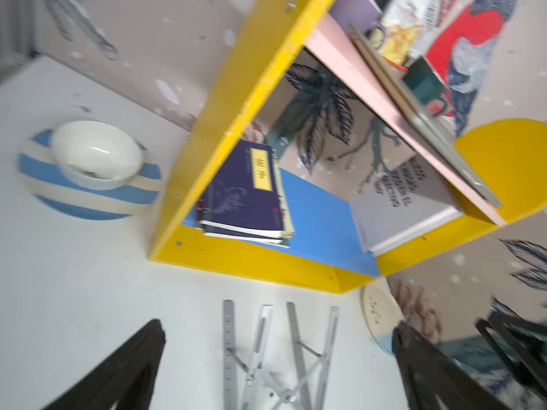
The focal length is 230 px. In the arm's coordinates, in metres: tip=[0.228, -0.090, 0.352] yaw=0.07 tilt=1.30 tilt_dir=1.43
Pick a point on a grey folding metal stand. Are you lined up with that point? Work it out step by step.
Grey folding metal stand: pixel (290, 397)
Spot straight below the gripper: (117, 398)
Offset right in the image: about 0.237 m
Offset up in the image: about 0.008 m
Image right, in the arm's axes = (cos(yaw), sin(yaw)) = (cos(0.07), sin(0.07)) = (0.998, 0.070)
Image up, in the arm's axes = (-sin(yaw), cos(yaw)) = (-0.070, 0.998)
Move = offset right * image right + offset up * image up = 0.237 * (0.998, 0.070) + 0.008 * (-0.070, 0.998) = (0.236, 0.025) m
Goal = tip + move = (0.228, -0.090) + (0.236, 0.025) = (0.464, -0.065) m
Length of the move = sqrt(0.236^2 + 0.025^2) = 0.237 m
Lined up (within 0.02 m)? 0.237 >= 0.02, so no
